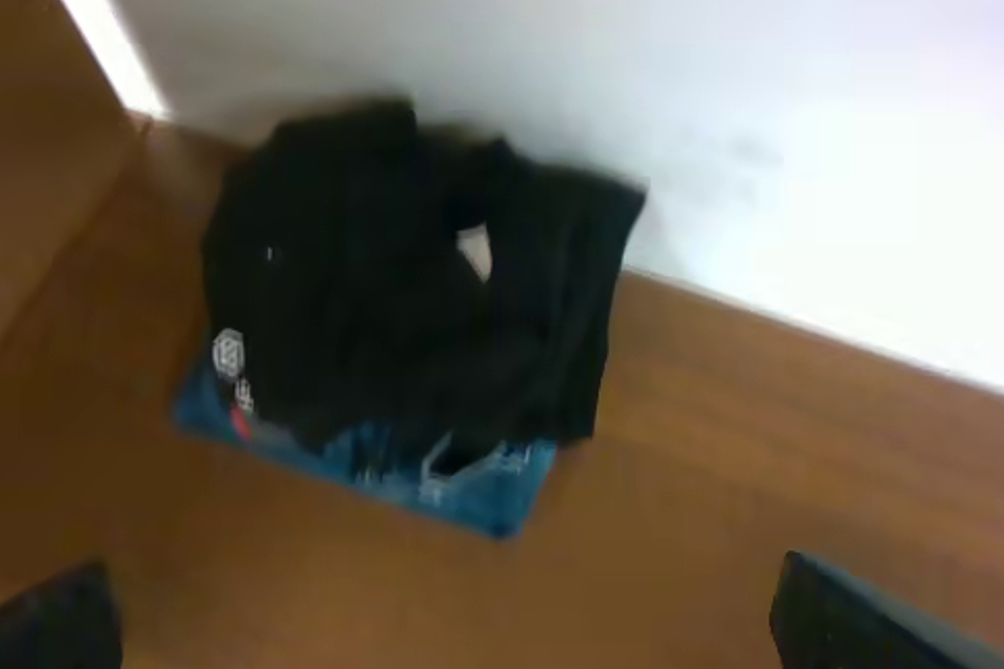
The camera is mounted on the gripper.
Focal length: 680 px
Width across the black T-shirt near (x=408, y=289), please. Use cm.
About 28.0 centimetres across.
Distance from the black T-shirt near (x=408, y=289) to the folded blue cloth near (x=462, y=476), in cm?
The distance is about 13.8 centimetres.
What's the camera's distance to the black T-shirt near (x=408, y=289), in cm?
Roughly 40.8 centimetres.
